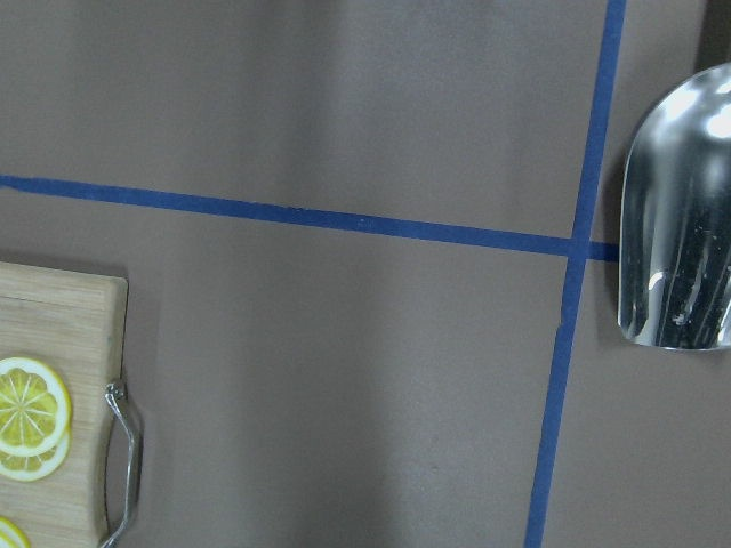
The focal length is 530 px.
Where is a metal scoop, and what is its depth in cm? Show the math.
Pixel: (680, 228)
Edge pixels: (673, 89), (673, 348)
Span in pixels = 348 - 89 = 259 px
Physical span ≈ 13.3 cm
Distance = focal length · physical span / span in pixels = 530 · 13.3 / 259 = 27.2 cm
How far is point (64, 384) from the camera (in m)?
0.304
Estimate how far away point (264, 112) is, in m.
0.301
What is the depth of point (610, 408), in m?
0.296
